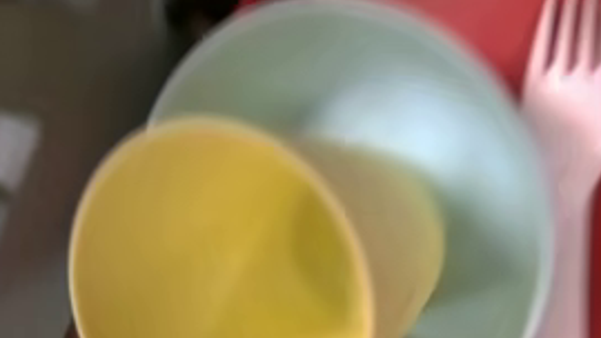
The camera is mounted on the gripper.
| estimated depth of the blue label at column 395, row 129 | can't see any blue label |
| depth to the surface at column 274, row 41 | 21.8 cm |
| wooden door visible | N |
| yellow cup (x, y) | column 223, row 285 |
